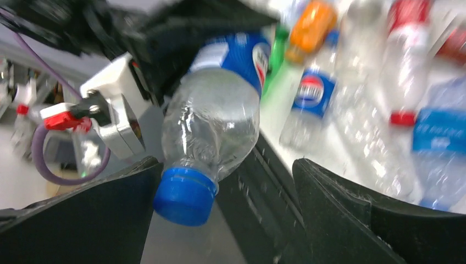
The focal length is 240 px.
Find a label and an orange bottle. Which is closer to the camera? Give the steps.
Label: pixel (237, 52), depth: about 18.7 cm
Orange bottle: pixel (316, 23), depth: about 43.4 cm
Compare the depths: 18.7 < 43.4
Closer to the camera: label
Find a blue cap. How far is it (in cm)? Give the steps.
Pixel: (187, 191)
Edge pixels: (175, 222), (195, 170)
Span in pixels = sqrt((195 - 175)^2 + (222 - 170)^2) = 56 px
True span: about 2.8 cm
Depth = focal length * true span / span in pixels = 240 * 2.8 / 56 = 12.0 cm
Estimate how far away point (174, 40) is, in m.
0.188
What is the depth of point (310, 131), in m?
0.429
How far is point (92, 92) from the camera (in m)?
0.185
